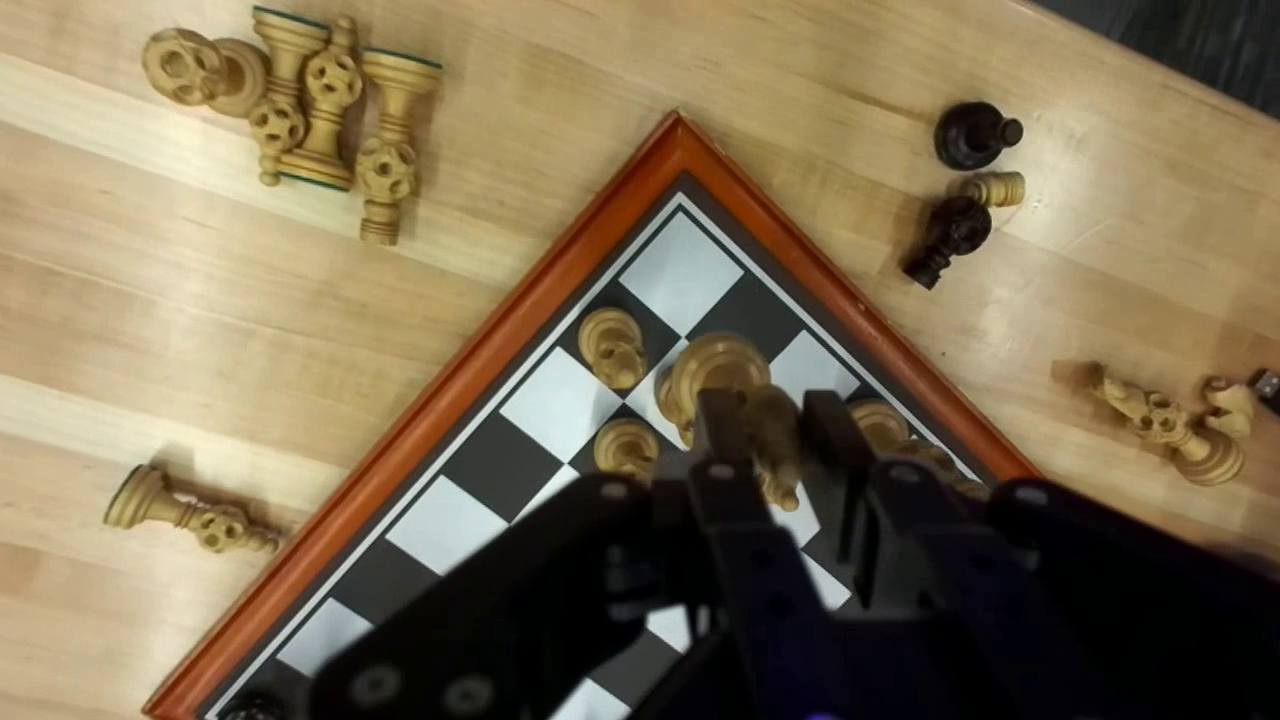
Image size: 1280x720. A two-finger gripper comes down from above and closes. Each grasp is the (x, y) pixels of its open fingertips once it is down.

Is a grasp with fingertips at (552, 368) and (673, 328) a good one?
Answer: Yes

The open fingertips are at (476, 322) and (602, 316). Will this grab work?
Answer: No

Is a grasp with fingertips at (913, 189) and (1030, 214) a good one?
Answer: Yes

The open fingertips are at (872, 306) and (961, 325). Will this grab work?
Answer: No

